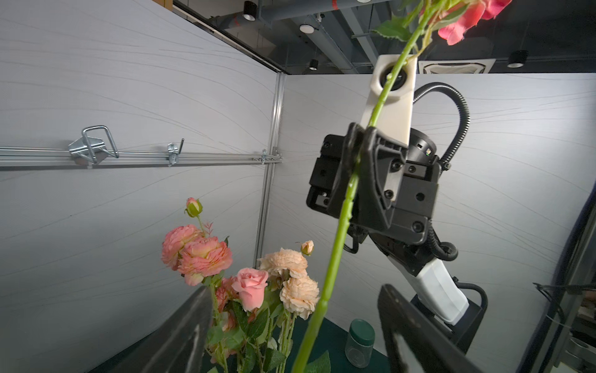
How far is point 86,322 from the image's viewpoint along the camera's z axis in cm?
55.4

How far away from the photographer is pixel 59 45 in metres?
0.408

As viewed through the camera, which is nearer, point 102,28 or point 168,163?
point 102,28

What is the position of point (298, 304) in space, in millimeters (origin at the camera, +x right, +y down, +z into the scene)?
(6, 203, 367)

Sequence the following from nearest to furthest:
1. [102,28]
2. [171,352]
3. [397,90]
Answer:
[171,352] → [397,90] → [102,28]

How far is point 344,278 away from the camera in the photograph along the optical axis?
0.864m

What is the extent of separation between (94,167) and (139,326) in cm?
50.2

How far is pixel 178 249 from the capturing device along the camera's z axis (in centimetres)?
35.4

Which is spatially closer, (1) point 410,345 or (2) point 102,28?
(1) point 410,345

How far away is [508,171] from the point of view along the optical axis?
58.6cm

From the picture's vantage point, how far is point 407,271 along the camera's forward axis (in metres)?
0.285

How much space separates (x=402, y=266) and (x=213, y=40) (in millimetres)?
759

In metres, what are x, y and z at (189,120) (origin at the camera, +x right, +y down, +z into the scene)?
(-0.330, -0.176, 0.652)

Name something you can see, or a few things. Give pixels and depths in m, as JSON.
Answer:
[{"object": "stem", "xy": [341, 232], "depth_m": 0.129}]

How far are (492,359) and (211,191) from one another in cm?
102.7

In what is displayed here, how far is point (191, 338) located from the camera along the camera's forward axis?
79 mm

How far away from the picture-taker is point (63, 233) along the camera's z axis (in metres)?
0.478

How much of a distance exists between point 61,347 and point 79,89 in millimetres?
593
